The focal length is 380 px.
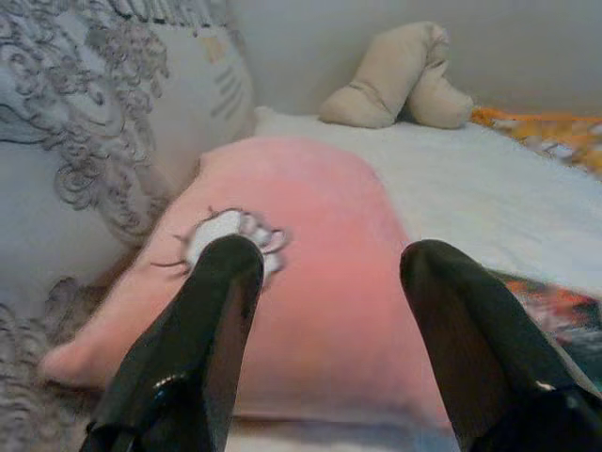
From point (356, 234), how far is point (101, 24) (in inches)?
12.60

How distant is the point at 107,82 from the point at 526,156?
2.991ft

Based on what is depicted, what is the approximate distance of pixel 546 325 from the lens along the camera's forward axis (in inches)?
15.94

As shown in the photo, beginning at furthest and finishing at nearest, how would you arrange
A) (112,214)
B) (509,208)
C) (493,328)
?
(509,208), (112,214), (493,328)

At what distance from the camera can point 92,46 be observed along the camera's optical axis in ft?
1.148

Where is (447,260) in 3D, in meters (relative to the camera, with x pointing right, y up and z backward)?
(0.033, -0.008, -0.089)

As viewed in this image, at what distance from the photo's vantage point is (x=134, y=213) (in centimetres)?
37.5

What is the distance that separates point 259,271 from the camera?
4.03 inches

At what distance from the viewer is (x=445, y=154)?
35.95 inches

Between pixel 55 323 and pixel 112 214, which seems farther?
pixel 112 214

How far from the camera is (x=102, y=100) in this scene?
350 mm

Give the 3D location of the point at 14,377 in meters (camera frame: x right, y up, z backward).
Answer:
(-0.165, -0.085, -0.218)

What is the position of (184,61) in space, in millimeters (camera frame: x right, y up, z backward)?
(-180, 247, -571)

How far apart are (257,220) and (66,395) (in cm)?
17.1

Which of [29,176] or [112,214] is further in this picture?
[112,214]

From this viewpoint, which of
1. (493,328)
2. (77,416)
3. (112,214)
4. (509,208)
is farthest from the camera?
(509,208)

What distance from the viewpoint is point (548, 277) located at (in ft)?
1.634

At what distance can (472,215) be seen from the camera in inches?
25.53

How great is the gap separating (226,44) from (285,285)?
77.0cm

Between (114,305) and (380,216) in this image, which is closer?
(114,305)

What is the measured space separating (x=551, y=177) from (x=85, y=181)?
881 millimetres

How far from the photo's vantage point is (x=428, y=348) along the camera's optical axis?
96mm

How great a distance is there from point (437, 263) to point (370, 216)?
252mm
